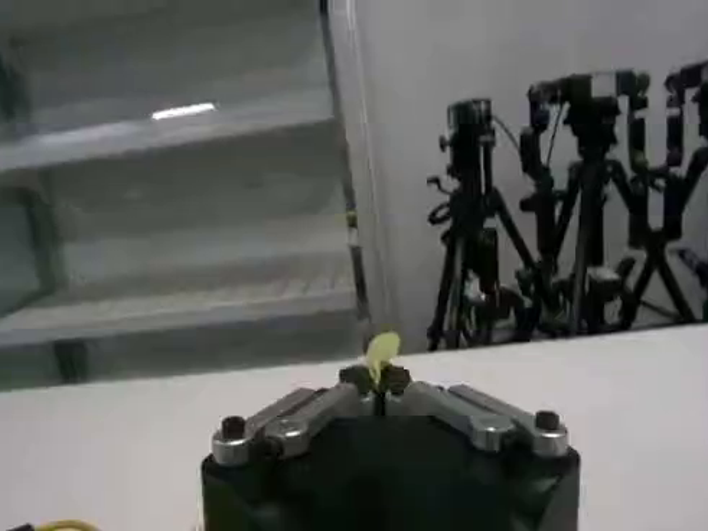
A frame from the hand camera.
Relative to the camera, the spot at pixel column 284, row 28 sits at a depth of 125 cm.
The actual distance between the spot at pixel column 208, row 309 and the spot at pixel column 87, row 120 is close to 77 cm.
Measured from the camera, the spot at pixel column 31, row 312 is 115 cm away.
Measured from the camera, the farther of the spot at pixel column 456, row 192 and the spot at pixel column 424, row 328 is the spot at pixel column 424, row 328.
From the spot at pixel column 456, row 192 to the spot at pixel column 0, row 228 it is 115 cm.
The scene depth at the spot at pixel column 0, row 228 is 123 cm.
From the camera's viewpoint, the farther of the spot at pixel column 208, row 309 and the spot at pixel column 87, row 120 is the spot at pixel column 87, row 120.
